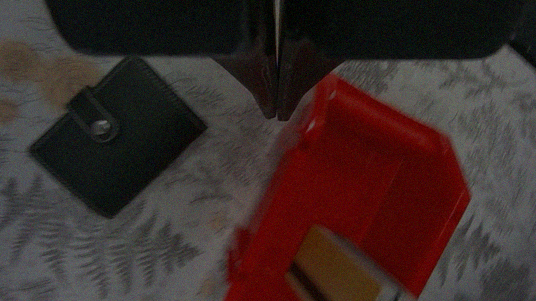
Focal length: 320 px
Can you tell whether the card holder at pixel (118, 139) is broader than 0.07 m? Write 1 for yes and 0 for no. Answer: 1
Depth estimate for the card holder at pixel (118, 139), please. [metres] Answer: Approx. 0.23 m
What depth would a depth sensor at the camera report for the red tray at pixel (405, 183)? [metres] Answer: Approx. 0.26 m
